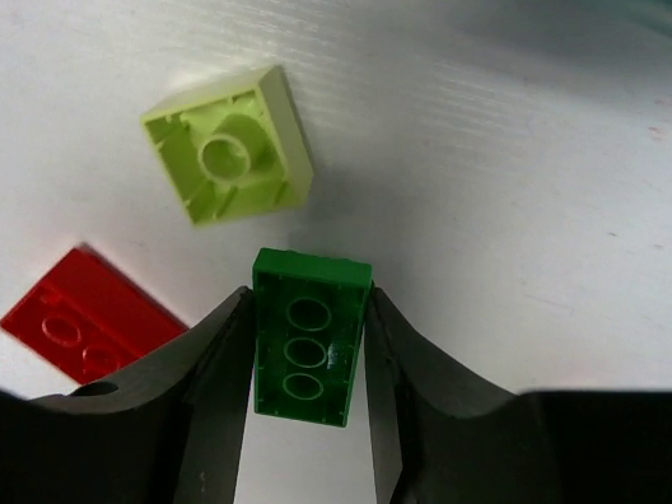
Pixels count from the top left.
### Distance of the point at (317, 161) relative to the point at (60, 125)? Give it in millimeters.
77 mm.

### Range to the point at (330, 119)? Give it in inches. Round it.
5 in.

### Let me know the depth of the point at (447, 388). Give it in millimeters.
77 mm.

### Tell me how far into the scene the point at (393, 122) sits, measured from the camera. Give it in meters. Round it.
0.13 m.

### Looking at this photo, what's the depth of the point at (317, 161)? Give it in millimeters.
141 mm.

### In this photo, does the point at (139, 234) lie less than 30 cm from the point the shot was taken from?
Yes.

